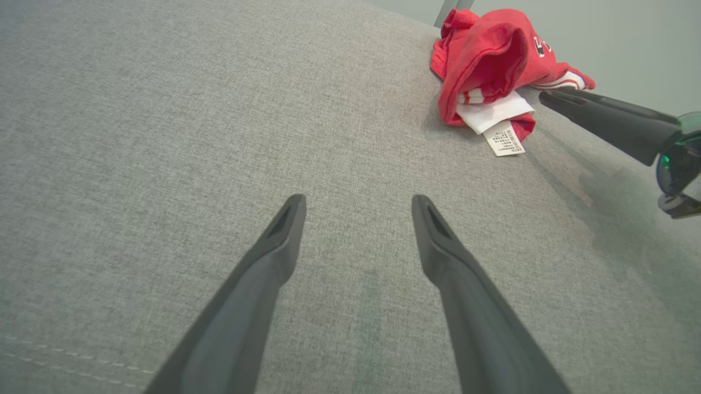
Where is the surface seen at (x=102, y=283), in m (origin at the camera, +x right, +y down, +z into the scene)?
(-0.106, 0.041, 0.110)

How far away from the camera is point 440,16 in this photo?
0.651m

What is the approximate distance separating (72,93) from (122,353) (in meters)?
0.152

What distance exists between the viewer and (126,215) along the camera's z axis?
0.408ft

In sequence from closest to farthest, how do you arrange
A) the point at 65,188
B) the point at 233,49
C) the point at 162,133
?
the point at 65,188 < the point at 162,133 < the point at 233,49

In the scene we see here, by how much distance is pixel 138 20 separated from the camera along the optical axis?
203 mm

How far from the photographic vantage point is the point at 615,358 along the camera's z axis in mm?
144

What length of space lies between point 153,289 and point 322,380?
8.3cm

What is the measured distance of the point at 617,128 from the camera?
0.163 metres

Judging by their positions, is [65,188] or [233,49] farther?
[233,49]

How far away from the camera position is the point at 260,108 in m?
0.176

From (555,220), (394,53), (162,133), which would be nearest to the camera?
(162,133)

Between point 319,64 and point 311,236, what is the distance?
150mm

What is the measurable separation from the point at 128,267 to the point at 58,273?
29 millimetres

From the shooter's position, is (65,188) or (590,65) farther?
(590,65)

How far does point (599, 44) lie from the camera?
64.9 centimetres

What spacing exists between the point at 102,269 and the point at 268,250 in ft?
0.304

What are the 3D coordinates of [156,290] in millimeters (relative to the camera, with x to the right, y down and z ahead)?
(-84, 44, 114)

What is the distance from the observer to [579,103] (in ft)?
0.608

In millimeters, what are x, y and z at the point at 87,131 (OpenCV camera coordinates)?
(-143, -32, 140)

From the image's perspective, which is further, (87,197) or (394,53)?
(394,53)

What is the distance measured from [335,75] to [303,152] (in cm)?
8.7

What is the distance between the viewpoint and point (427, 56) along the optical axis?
28.1 cm
